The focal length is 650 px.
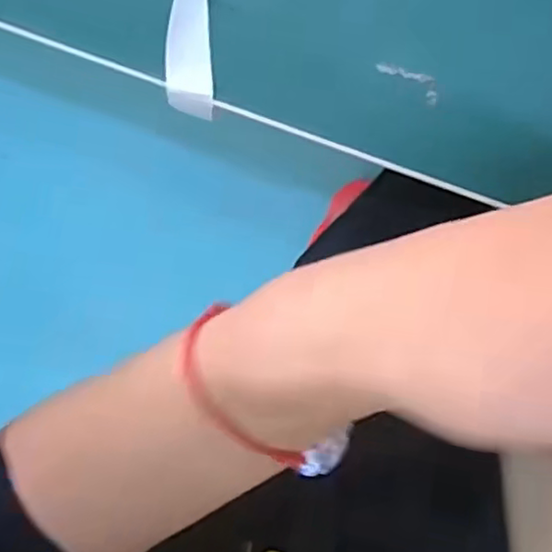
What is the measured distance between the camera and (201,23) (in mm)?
211

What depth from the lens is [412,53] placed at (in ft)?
0.703

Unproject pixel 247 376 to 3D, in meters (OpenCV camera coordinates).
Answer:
(-0.006, 0.021, 0.155)

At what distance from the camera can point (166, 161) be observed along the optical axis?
1.524 m

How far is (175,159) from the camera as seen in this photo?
1472 mm

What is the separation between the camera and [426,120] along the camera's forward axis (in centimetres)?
22.1

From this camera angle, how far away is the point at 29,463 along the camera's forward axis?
0.783 ft

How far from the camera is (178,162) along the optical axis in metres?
1.483

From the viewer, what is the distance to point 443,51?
21.3cm

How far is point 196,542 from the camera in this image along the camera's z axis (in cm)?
33.8
